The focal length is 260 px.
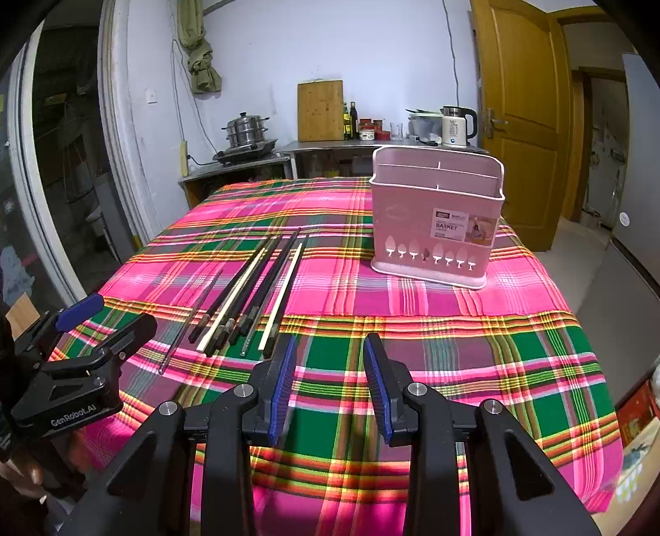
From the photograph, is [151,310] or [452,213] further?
[151,310]

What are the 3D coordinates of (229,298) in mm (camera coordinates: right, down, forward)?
(-120, 36, 288)

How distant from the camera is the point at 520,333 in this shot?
196 millimetres

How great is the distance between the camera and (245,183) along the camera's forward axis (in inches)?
30.06

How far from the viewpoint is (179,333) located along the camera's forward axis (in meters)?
0.245

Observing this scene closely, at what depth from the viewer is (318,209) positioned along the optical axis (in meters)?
0.481

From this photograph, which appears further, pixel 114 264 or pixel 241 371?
pixel 114 264

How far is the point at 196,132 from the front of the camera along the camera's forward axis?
4.609 ft

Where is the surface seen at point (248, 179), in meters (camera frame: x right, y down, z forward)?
(-0.496, -0.545, 1.449)

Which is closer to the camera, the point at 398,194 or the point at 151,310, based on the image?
the point at 398,194

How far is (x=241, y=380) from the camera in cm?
19.5

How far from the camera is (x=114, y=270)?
1.717m

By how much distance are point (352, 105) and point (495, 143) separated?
944mm

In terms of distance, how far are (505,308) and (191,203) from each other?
5.620ft

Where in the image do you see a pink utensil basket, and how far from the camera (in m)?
(437, 218), 0.244 m

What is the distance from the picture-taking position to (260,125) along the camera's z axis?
1.362m

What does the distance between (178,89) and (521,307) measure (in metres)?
1.896

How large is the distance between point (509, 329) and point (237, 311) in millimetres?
288
